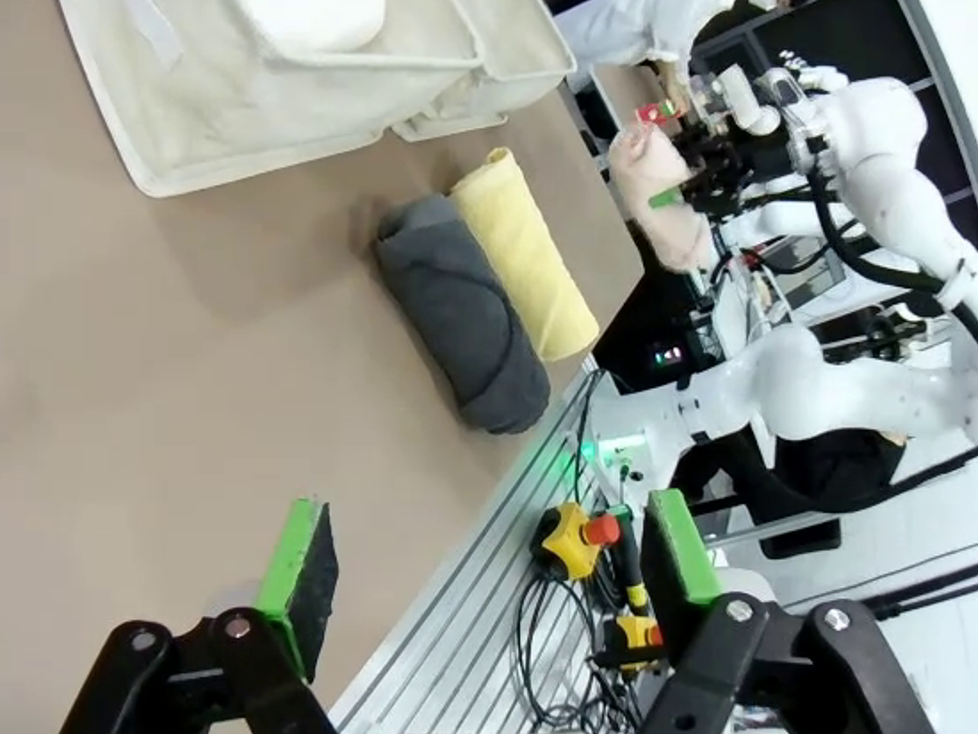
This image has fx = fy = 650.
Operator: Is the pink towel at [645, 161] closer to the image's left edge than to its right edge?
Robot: No.
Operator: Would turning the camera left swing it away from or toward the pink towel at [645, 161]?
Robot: Away from.
